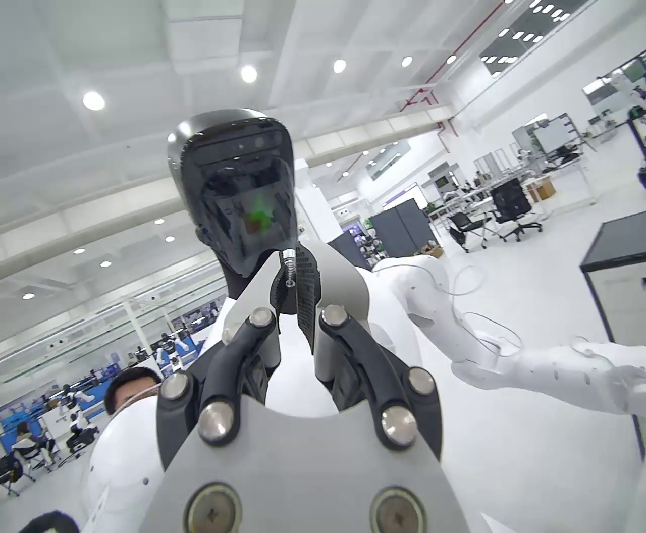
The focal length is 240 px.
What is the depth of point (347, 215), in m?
6.723
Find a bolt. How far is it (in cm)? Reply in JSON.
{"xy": [216, 419], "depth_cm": 5.7}
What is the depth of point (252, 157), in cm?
29.7
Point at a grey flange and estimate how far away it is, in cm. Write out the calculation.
Location: (297, 474)
Edges: (170, 464), (438, 464)
Size in pixels = 438 - 170 = 268 px
Physical size ≈ 5.9 cm
Depth = focal length * physical size / size in pixels = 240 * 5.9 / 268 = 5.3 cm
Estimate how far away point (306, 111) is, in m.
5.173
